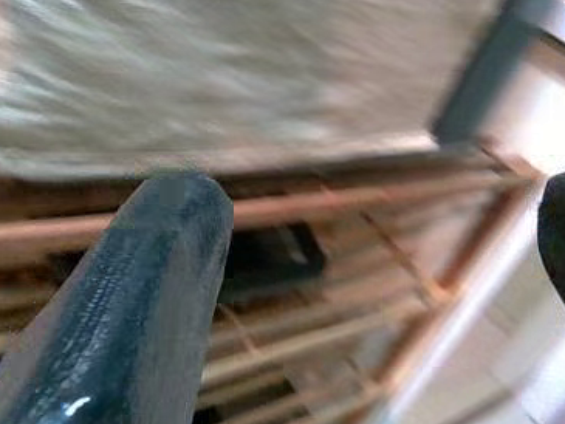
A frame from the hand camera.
The distance between the lens and the point at (280, 64) is 35.9 centimeters.
Looking through the camera, the point at (223, 370) is about 57.6 centimeters away.
The point at (129, 311) sits 6.5 centimeters from the camera.
Checking the point at (202, 288) against the point at (92, 206), the one with less depth is the point at (202, 288).
In camera coordinates, the point at (417, 262) has a depth of 75.4 centimeters.
